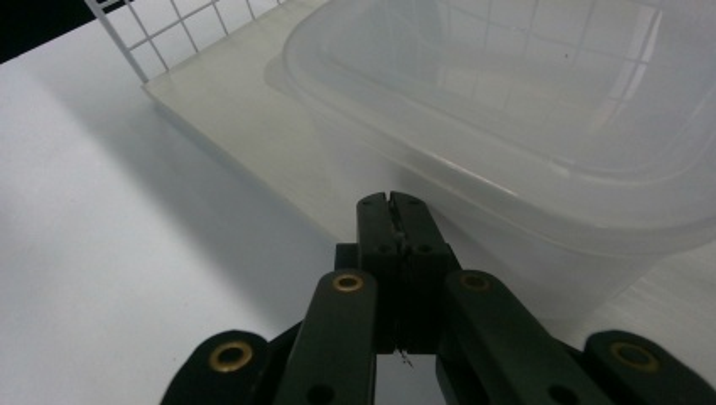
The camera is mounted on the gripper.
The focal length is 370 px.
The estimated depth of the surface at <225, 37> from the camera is 25.7 centimeters.
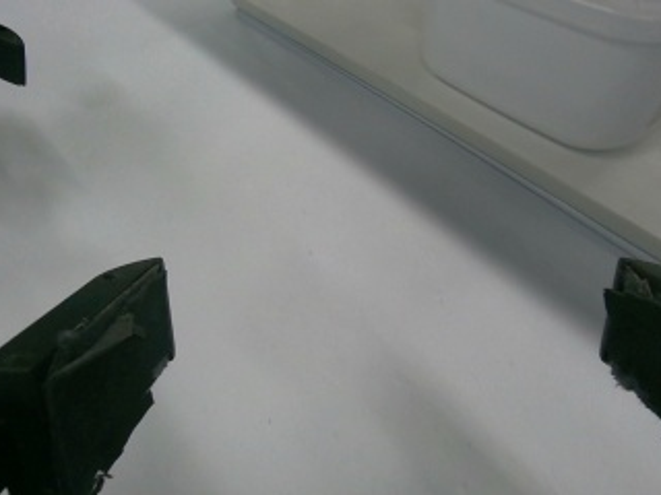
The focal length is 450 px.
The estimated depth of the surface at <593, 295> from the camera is 17.1 centimeters.
